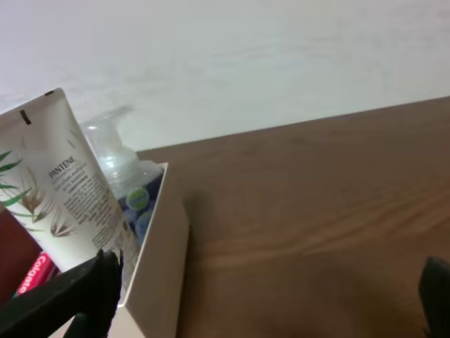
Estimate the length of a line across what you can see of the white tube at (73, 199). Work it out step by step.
Physical span ≈ 5.9 cm
Endpoints: (21, 225), (106, 183)
Apparent span = √((106 - 21)² + (225 - 183)²) = 95 px
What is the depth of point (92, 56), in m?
0.514
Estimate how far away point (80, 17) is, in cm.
48.2
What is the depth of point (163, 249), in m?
0.273
